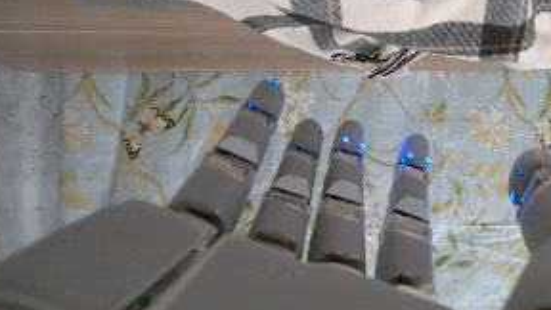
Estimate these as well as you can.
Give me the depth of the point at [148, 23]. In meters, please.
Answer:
~0.524 m
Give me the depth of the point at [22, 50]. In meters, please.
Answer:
~0.638 m
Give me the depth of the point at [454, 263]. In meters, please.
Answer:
~0.657 m
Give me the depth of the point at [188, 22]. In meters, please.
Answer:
~0.514 m
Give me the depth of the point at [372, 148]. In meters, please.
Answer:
~0.688 m
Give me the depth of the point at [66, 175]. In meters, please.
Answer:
~0.749 m
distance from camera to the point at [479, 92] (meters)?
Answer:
~0.673 m
